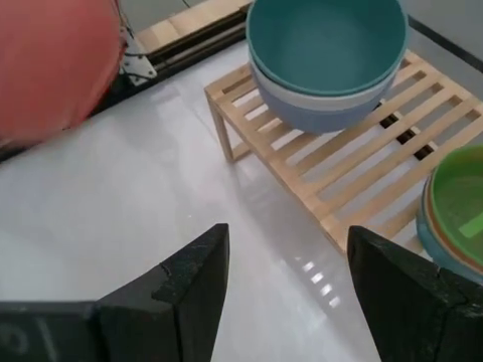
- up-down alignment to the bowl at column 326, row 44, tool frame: Up 2.8 inches
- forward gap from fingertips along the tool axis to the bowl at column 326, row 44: 10.9 inches
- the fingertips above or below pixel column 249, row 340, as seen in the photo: Above
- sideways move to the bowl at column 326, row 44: Right 2.4 inches
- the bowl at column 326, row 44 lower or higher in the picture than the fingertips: Higher
